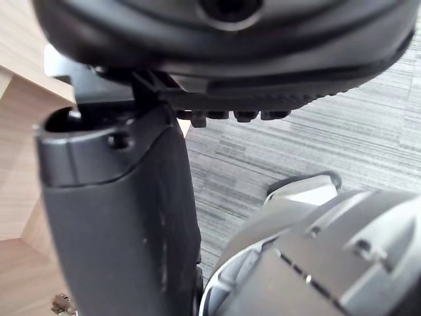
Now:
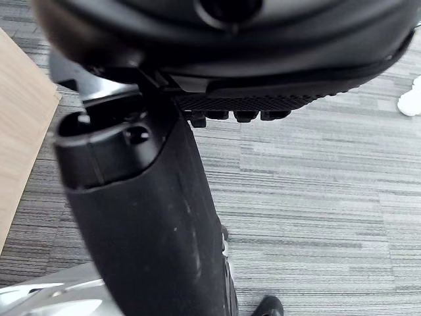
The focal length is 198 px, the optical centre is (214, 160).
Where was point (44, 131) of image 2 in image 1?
hidden
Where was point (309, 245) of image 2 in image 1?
out of view
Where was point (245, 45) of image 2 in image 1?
on the gripper
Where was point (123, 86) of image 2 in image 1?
moved
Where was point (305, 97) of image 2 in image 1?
on the gripper
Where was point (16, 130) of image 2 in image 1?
hidden
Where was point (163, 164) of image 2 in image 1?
on the gripper
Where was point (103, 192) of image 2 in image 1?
on the gripper
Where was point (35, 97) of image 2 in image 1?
hidden
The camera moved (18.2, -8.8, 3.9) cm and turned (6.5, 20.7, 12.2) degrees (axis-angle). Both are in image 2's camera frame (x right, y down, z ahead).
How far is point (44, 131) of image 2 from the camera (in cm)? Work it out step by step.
Same point in image 1: hidden, so can't triangulate
Depth ≈ 60.3 cm
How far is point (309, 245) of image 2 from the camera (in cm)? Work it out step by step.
Same point in image 1: out of view, so can't triangulate
Depth ≈ 56.4 cm
